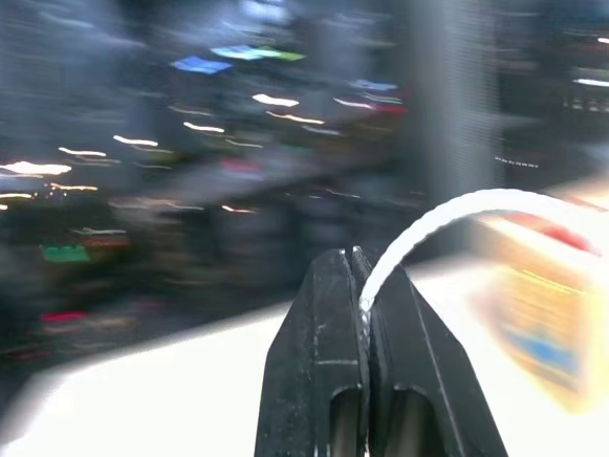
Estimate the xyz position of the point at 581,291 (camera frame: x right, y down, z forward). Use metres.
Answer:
(0.176, 0.040, 0.257)

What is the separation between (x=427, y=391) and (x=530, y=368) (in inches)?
13.04

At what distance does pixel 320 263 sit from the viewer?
0.082 meters

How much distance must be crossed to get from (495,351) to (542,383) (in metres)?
0.057

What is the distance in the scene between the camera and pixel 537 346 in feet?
1.021

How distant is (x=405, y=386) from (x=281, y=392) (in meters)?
0.018

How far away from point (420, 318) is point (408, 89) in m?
0.825

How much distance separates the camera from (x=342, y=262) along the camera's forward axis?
0.082 meters

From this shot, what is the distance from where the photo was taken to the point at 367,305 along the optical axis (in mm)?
72

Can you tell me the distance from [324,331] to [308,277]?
0.049 ft

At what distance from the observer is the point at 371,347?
66mm

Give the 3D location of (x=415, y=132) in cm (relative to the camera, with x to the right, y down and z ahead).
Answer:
(22.5, -19.5, 83.7)

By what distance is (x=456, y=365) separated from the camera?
63 millimetres

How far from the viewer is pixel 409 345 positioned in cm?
6.4

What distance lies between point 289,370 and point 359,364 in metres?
0.010

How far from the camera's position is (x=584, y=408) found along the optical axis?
0.284 meters

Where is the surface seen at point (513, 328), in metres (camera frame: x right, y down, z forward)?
(0.173, 0.083, 0.337)

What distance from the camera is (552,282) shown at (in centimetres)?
27.0
